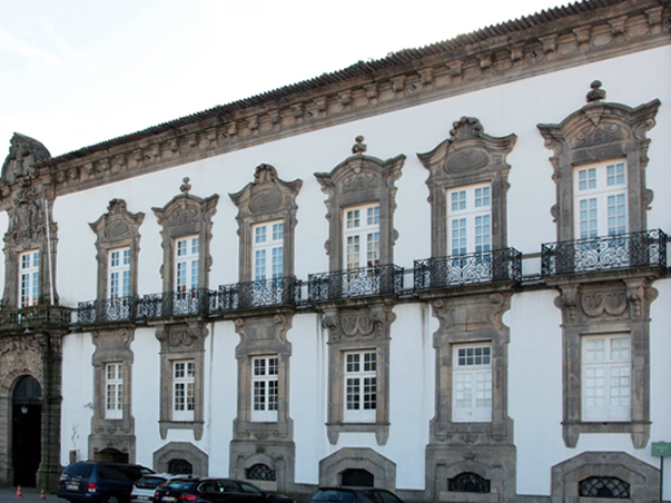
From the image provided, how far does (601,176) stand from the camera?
23.0 metres

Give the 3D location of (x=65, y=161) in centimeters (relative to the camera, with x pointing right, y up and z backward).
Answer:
(-980, 324, -3584)

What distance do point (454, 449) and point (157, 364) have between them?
11306mm

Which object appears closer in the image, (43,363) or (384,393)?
(384,393)

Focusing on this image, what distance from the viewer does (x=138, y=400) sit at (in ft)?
106

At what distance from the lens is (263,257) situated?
29.4 meters

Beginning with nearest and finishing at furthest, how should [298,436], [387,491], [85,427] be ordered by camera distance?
[387,491]
[298,436]
[85,427]

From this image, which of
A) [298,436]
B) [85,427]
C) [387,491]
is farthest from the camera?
[85,427]

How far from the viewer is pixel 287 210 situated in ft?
94.4

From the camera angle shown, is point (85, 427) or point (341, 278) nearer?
point (341, 278)

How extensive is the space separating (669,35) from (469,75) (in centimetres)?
503

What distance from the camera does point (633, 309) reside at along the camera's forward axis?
72.1 feet

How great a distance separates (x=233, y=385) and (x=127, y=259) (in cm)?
678

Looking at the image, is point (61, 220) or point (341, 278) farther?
point (61, 220)

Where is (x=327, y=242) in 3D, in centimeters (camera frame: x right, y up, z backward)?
(-22, 26, -2761)

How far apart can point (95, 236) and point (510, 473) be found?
17.7 m

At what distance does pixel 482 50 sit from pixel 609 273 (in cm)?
653

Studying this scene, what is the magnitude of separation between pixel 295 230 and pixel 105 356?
9.17 metres

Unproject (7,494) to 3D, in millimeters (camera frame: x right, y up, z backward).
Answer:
(-10931, -8094, -33196)

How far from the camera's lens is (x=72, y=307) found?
115 ft

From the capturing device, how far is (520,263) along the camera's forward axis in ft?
77.8

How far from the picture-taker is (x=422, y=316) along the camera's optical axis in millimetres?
25286
